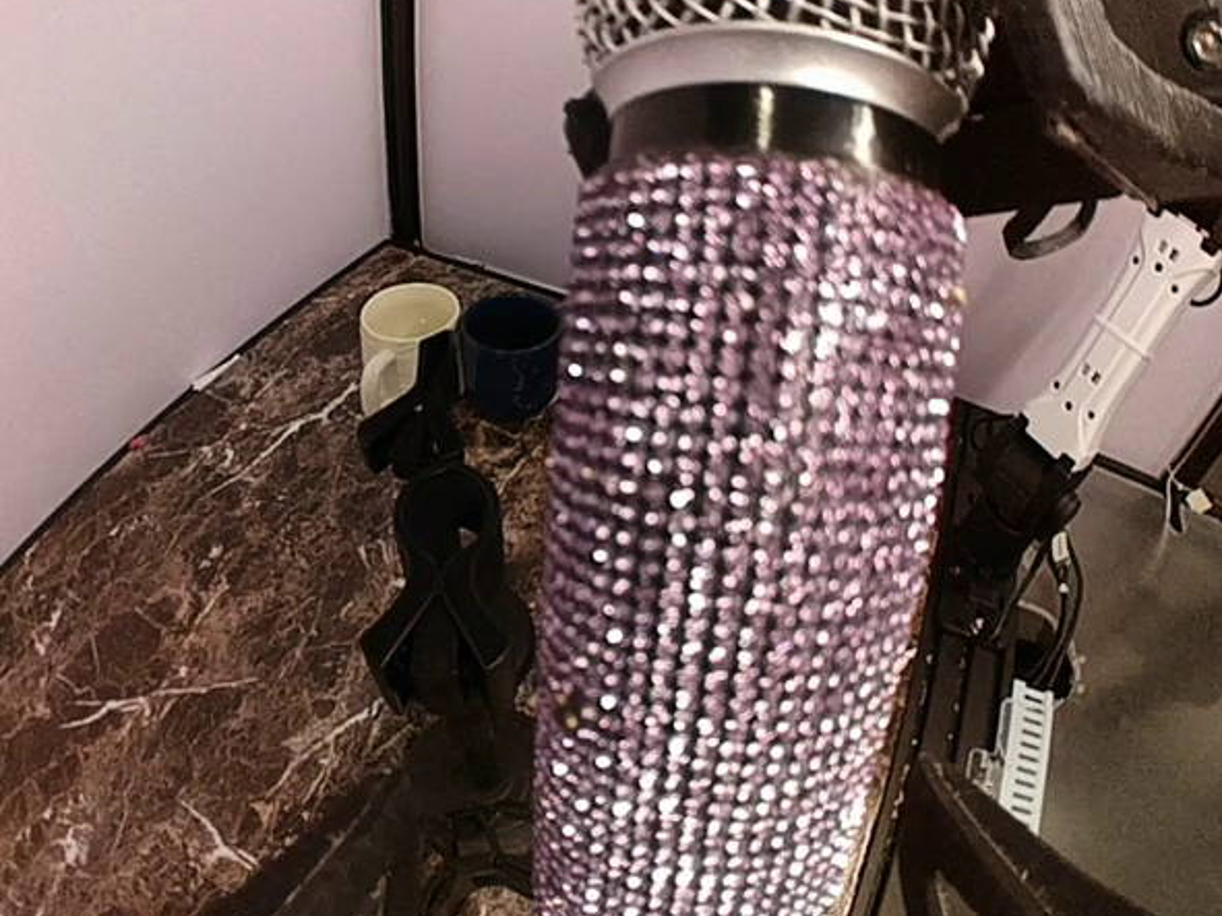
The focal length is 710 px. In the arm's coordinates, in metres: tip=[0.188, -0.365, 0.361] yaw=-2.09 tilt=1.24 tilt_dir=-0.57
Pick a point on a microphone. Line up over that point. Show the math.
Microphone: at (759, 348)
Going straight down, the gripper lands at: (661, 810)
Gap right in the picture ~ 0.000 m
Gap up in the picture ~ 0.020 m
Picture right, in the arm's axes = (cos(yaw), sin(yaw)) = (cos(-2.09), sin(-2.09)) = (-0.496, -0.868)
Picture up, in the arm's axes = (-sin(yaw), cos(yaw)) = (0.868, -0.496)
Move = gap right * picture right + gap up * picture up = 0.000 * (-0.496, -0.868) + 0.020 * (0.868, -0.496) = (0.017, -0.010) m
Target = tip + move = (0.188, -0.365) + (0.017, -0.010) = (0.205, -0.375) m
Length of the move = sqrt(0.017**2 + (-0.010)**2) = 0.01972 m
Lined up to begin with (within 0.02 m)? 0.01972 < 0.02, so yes
